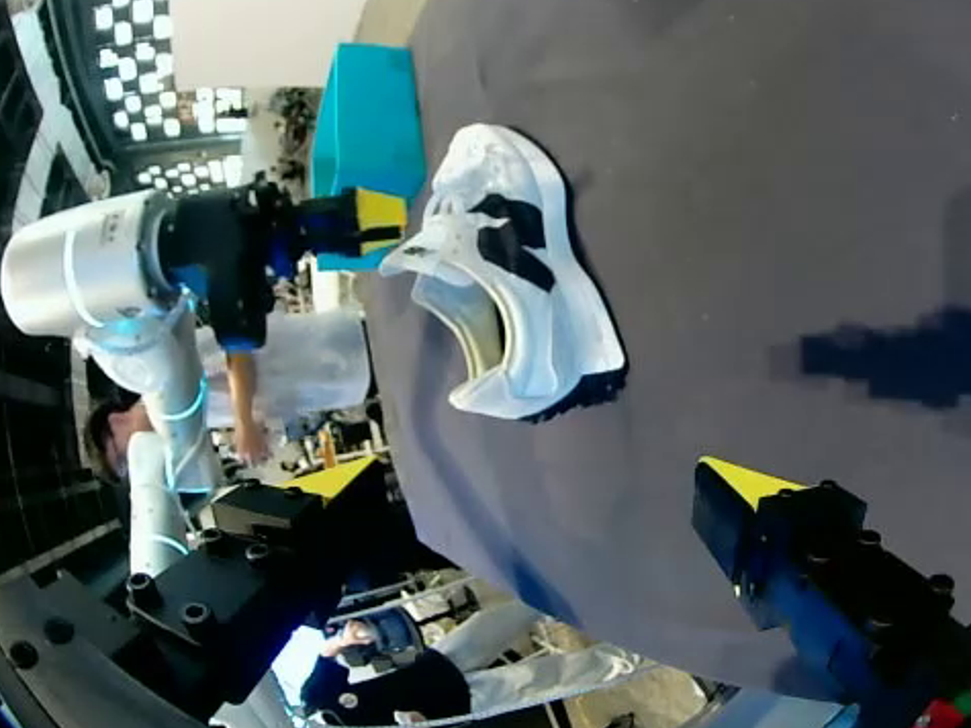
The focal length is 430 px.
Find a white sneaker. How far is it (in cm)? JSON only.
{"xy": [501, 277], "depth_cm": 30.4}
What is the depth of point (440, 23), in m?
0.549
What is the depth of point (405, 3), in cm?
305.7
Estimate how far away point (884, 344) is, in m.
0.164
